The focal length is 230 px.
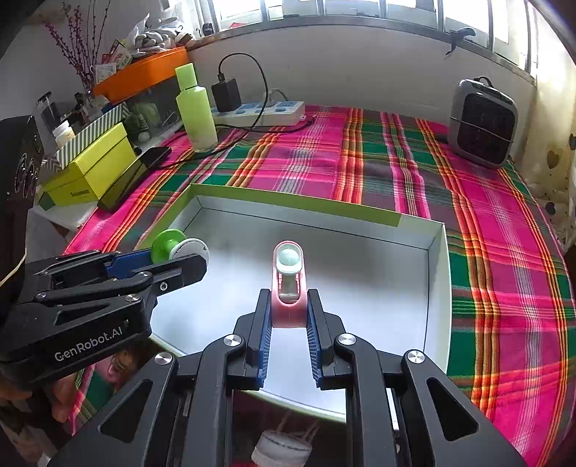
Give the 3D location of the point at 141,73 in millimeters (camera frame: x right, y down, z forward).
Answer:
(-331, -369, 336)

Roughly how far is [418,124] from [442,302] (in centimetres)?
38.5

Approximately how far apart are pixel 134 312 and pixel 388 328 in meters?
0.151

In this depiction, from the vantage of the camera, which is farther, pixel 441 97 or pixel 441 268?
pixel 441 97

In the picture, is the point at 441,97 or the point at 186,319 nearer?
the point at 186,319

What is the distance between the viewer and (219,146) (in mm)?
355

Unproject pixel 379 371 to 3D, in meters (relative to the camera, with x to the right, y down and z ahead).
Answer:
(0.030, 0.044, 0.059)

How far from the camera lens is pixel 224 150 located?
337 millimetres

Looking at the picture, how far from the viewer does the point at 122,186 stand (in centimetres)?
30.6

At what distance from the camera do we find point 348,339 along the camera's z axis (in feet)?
0.254

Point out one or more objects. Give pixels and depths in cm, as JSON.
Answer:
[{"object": "green bottle", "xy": [196, 111], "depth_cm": 29.5}, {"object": "spool", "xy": [179, 247], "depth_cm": 14.0}, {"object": "pale green roller", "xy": [288, 278], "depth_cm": 12.0}]

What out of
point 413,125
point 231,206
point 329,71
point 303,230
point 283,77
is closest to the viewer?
point 303,230

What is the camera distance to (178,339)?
5.83 inches

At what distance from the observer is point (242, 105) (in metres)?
0.423

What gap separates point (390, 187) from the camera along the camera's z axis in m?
0.235

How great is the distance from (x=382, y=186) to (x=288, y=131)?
19.3cm

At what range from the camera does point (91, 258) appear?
0.372ft

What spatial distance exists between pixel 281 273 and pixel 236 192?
4.47 inches
